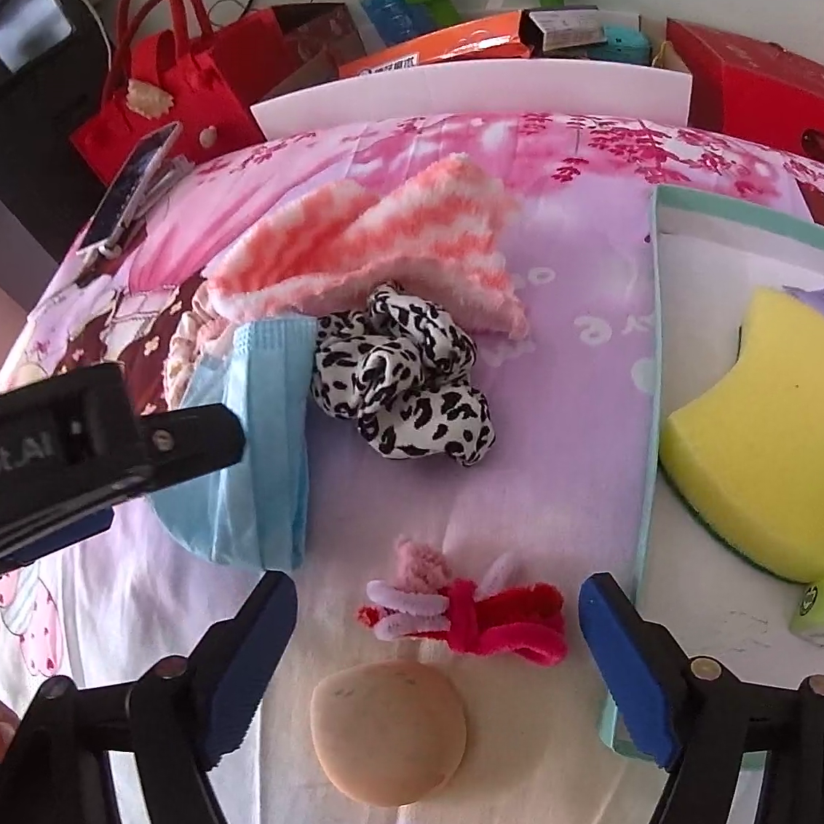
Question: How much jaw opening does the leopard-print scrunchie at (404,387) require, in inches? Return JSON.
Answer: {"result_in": 2.2}

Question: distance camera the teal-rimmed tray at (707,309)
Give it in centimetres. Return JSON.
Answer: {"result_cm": 16.6}

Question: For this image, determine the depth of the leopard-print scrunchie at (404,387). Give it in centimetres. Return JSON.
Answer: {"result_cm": 13.5}

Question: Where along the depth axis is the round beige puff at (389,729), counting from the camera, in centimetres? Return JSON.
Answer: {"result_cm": 11.4}

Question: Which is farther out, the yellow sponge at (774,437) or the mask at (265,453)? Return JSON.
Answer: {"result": "mask"}

